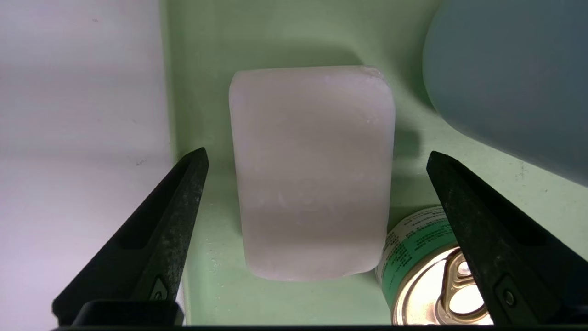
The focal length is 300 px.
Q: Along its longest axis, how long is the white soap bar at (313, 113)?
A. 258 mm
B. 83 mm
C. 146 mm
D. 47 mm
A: B
